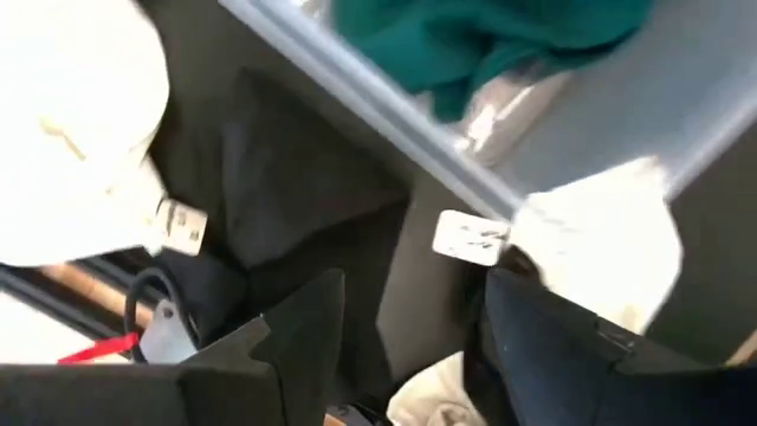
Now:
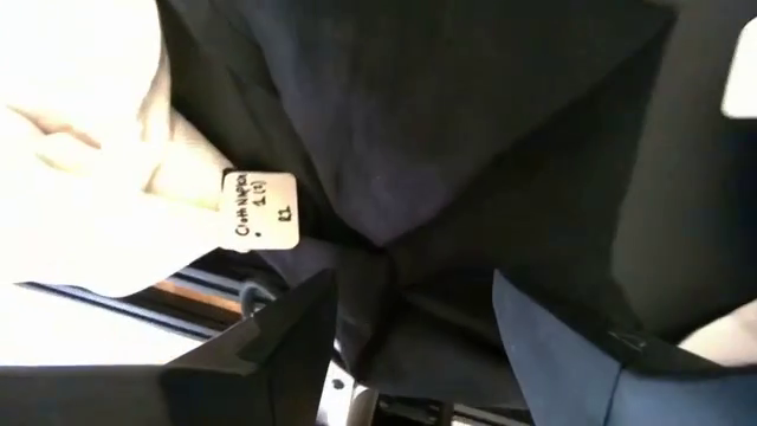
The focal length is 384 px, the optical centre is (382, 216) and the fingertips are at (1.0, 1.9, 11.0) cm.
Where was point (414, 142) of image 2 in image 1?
[284, 216]
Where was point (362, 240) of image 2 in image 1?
[237, 263]
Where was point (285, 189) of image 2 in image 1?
[199, 221]
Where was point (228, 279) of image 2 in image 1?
[124, 272]
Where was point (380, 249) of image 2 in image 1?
[246, 271]
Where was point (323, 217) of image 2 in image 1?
[217, 244]
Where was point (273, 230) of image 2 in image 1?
[184, 242]
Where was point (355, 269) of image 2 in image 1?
[224, 280]
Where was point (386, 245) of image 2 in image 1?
[250, 269]
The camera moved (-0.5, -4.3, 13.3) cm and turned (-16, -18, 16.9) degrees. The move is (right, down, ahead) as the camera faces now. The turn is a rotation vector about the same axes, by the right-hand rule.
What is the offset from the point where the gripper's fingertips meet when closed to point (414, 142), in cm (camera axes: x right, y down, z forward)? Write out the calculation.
Same point in image 1: (284, 216)
Lens distortion: small
With the camera's turn undone = (284, 216) rotated by (16, 18, -16.9) degrees = (393, 120)
Parallax in y = 120 − 142 = -22 px
Pixels from centre = 120 − 216 = -96 px
Depth = (focal length × move down − pixels from centre × move ahead) ÷ parallax = (384 × (-4.3) − (-96) × 13.3) ÷ (-22) = (-1651.2 − (-1276.8)) ÷ (-22) = -374.4 ÷ (-22) = 17.0 cm
Right of the camera = (x − centre x) × depth ÷ focal length = (414 − 382) × 17.0 ÷ 384 = 1.4 cm
Down from the camera = (y − centre y) × depth ÷ focal length = (142 − 216) × 17.0 ÷ 384 = -3.3 cm
From the fingertips = (right, down, depth) − fingertips = (1.4, -3.3, 17.0) − (1.0, 1.9, 11.0) = (0.4, -5.2, 6.0) cm
Between the fingers? no
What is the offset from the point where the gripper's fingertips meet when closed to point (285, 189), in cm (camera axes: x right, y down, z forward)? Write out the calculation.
Same point in image 1: (199, 221)
Lens distortion: small
With the camera's turn undone = (199, 221) rotated by (16, 18, -16.9) degrees = (322, 150)
Parallax in y = 150 − 189 = -39 px
Pixels from centre = 150 − 216 = -66 px
Depth = (focal length × move down − pixels from centre × move ahead) ÷ parallax = (384 × (-4.3) − (-66) × 13.3) ÷ (-39) = (-1651.2 − (-877.8)) ÷ (-39) = -773.4 ÷ (-39) = 19.8 cm
Right of the camera = (x − centre x) × depth ÷ focal length = (285 − 382) × 19.8 ÷ 384 = -5.0 cm
Down from the camera = (y − centre y) × depth ÷ focal length = (189 − 216) × 19.8 ÷ 384 = -1.4 cm
From the fingertips = (right, down, depth) − fingertips = (-5.0, -1.4, 19.8) − (1.0, 1.9, 11.0) = (-6.0, -3.3, 8.8) cm
Between the fingers? no
